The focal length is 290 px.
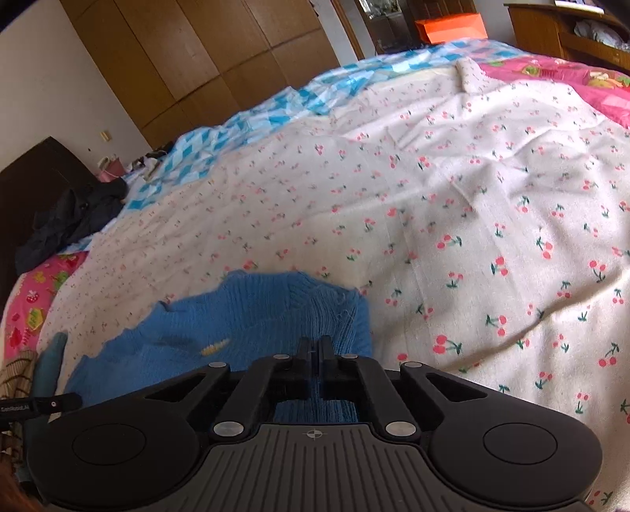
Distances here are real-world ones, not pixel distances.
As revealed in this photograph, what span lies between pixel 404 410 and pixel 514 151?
0.318m

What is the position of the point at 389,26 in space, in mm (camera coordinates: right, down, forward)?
(1184, -3973, 3373)

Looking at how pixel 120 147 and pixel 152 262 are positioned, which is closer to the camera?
pixel 152 262

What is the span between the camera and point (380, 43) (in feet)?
11.021

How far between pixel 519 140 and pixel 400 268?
0.725 feet

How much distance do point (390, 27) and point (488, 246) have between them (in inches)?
203.51

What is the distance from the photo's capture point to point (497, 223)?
7.50 inches

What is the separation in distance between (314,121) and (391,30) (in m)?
4.678

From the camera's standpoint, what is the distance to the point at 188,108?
1918mm

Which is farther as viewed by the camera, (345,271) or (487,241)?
(345,271)

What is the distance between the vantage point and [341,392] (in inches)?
3.55

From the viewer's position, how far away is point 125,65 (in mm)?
1530

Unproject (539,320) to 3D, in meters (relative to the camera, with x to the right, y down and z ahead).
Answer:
(0.145, 0.031, 0.148)

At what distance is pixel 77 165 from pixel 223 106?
1.235 meters

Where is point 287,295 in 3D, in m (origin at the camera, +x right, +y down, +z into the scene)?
(-0.024, 0.019, 0.241)

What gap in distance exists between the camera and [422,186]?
28.0 cm

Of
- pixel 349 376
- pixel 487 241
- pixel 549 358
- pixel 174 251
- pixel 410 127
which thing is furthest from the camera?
pixel 174 251

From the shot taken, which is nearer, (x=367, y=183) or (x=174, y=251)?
(x=367, y=183)

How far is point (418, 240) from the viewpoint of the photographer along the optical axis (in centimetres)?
22.6

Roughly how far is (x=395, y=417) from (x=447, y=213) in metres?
0.208

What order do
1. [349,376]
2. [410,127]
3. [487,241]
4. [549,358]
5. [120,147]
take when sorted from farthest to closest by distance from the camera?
1. [120,147]
2. [410,127]
3. [487,241]
4. [549,358]
5. [349,376]

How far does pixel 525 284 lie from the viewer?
161mm

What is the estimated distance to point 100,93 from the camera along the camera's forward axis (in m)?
1.518
